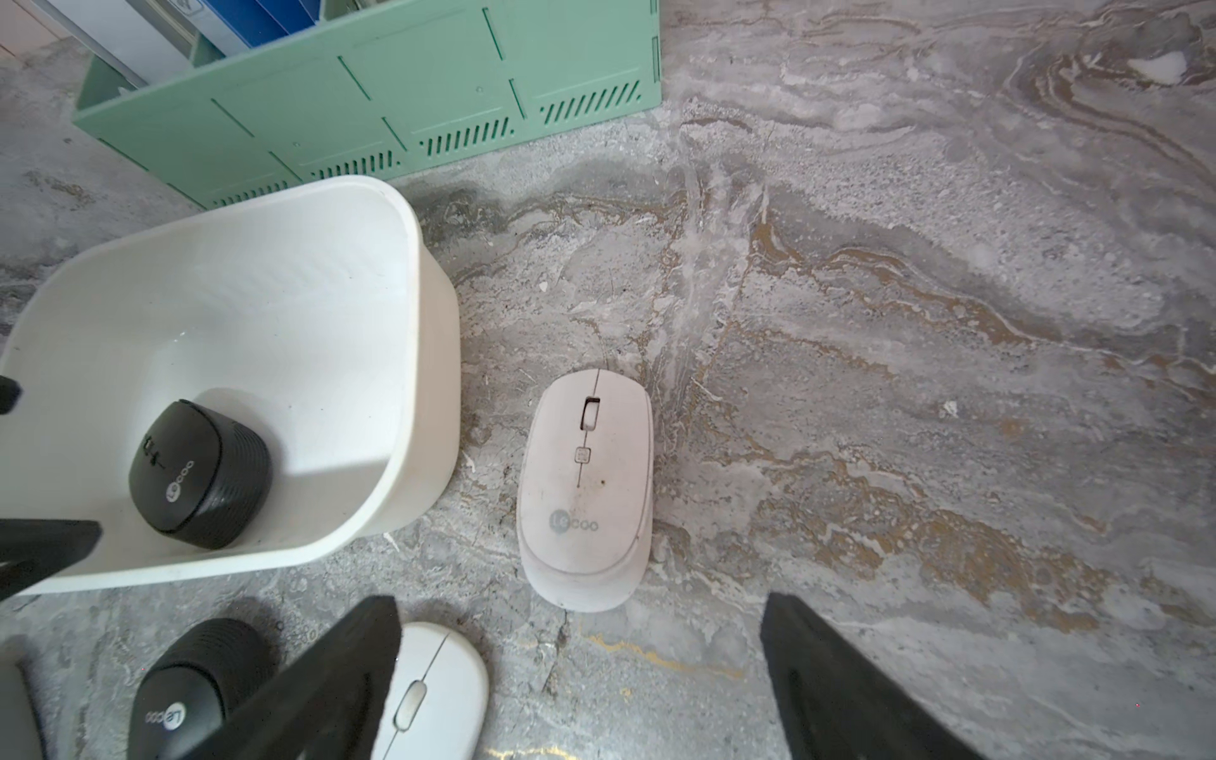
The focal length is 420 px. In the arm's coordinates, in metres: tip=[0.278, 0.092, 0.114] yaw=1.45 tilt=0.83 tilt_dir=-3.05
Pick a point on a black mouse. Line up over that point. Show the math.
Black mouse: at (213, 669)
Where the gripper would land: (634, 581)
Gap right in the image ≈ -0.194 m
Gap up in the image ≈ -0.039 m
Image right, in the arm's axes = (cos(yaw), sin(yaw)) = (cos(1.45), sin(1.45)) = (0.121, 0.993)
Image up, in the arm's axes = (-sin(yaw), cos(yaw)) = (-0.993, 0.121)
Move = gap right × image right + gap up × image up = -0.194 × (0.121, 0.993) + (-0.039) × (-0.993, 0.121) = (0.015, -0.197) m
New position = tip + move = (0.278, 0.092) + (0.015, -0.197) = (0.293, -0.105) m
Length of the move = √(0.015² + (-0.197)²) = 0.198 m
Lined up before the move (within 0.02 m)? 0.198 ≥ 0.02, so no
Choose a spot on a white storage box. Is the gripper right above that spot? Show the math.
White storage box: at (276, 310)
Where the gripper would land: (634, 581)
Gap right in the image ≈ -0.233 m
Gap up in the image ≈ 0.147 m
Image right, in the arm's axes = (cos(yaw), sin(yaw)) = (cos(1.45), sin(1.45)) = (0.121, 0.993)
Image up, in the arm's axes = (-sin(yaw), cos(yaw)) = (-0.993, 0.121)
Move = gap right × image right + gap up × image up = -0.233 × (0.121, 0.993) + 0.147 × (-0.993, 0.121) = (-0.174, -0.214) m
New position = tip + move = (0.278, 0.092) + (-0.174, -0.214) = (0.104, -0.122) m
Length of the move = √((-0.174)² + (-0.214)²) = 0.276 m
Lined up (within 0.02 m)? 0.276 ≥ 0.02, so no
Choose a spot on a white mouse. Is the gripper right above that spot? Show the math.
White mouse: at (584, 520)
Where the gripper would land: (634, 581)
Gap right in the image ≈ -0.018 m
Gap up in the image ≈ 0.021 m
Image right, in the arm's axes = (cos(yaw), sin(yaw)) = (cos(1.45), sin(1.45)) = (0.121, 0.993)
Image up, in the arm's axes = (-sin(yaw), cos(yaw)) = (-0.993, 0.121)
Move = gap right × image right + gap up × image up = -0.018 × (0.121, 0.993) + 0.021 × (-0.993, 0.121) = (-0.023, -0.015) m
New position = tip + move = (0.278, 0.092) + (-0.023, -0.015) = (0.255, 0.077) m
Length of the move = √((-0.023)² + (-0.015)²) = 0.027 m
Lined up (within 0.02 m)? 0.027 ≥ 0.02, so no
